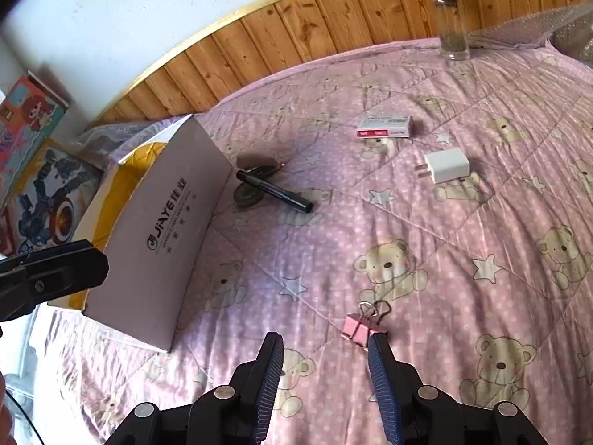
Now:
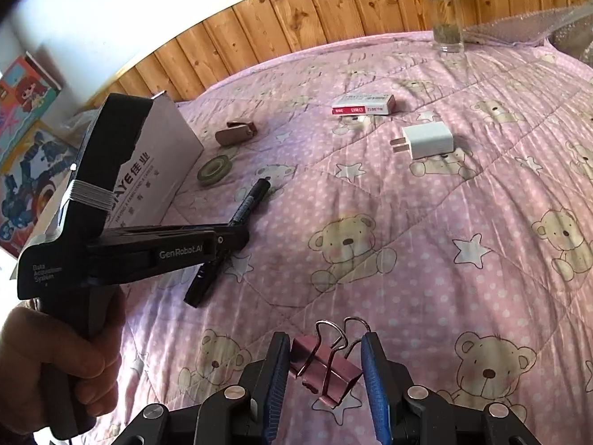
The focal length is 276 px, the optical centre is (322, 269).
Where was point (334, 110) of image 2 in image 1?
[358, 133]
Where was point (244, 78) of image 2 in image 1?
[257, 89]
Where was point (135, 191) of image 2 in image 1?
[177, 216]
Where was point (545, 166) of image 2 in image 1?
[548, 185]
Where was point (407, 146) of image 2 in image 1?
[430, 173]
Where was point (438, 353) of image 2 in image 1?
[463, 352]
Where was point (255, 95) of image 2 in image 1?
[274, 110]
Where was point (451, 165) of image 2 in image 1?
[468, 189]
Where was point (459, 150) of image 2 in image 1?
[474, 174]
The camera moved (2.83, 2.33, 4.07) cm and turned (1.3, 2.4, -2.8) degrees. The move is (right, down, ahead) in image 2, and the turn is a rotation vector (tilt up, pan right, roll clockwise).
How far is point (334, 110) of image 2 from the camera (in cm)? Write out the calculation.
Same point in image 1: (358, 133)
Lens distortion: too large to triangulate
Estimated depth ≈ 29.1 cm
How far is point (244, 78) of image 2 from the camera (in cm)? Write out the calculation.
Same point in image 1: (257, 89)
Lens distortion: too large to triangulate
Estimated depth ≈ 55.4 cm
